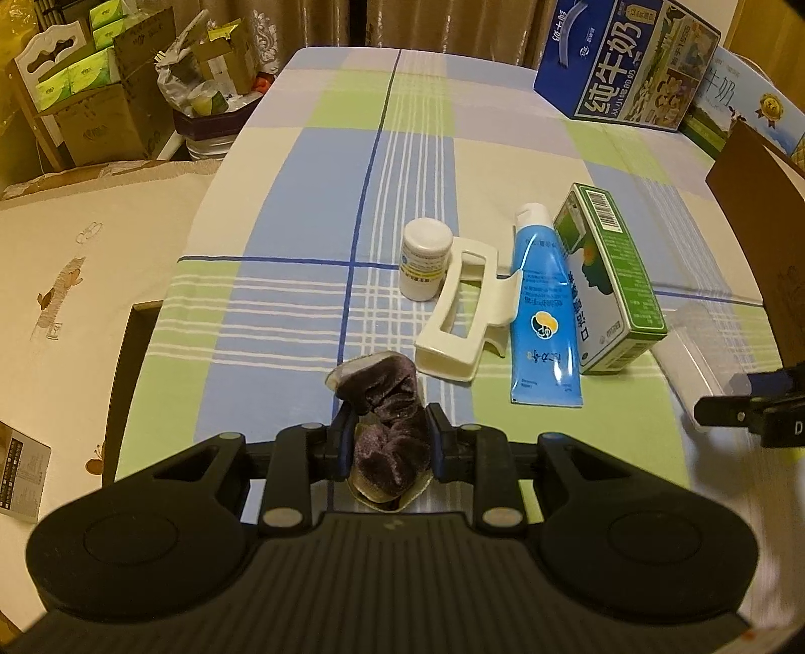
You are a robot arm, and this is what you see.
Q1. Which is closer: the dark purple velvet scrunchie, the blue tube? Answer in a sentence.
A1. Between the dark purple velvet scrunchie and the blue tube, the one closer to the camera is the dark purple velvet scrunchie.

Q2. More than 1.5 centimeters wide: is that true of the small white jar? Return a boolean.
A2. true

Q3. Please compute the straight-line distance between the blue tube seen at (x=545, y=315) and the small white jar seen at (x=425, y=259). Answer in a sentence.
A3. The distance separating the blue tube and the small white jar is roughly 8.3 centimeters.

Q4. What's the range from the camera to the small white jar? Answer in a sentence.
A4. The distance from the camera to the small white jar is 20.1 centimeters.

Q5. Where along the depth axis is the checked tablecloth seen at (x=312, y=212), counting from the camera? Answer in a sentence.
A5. Relative to the camera, the checked tablecloth sits at a depth of 26.5 centimeters.

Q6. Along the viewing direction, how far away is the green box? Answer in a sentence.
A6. The green box is at a depth of 18.2 centimeters.

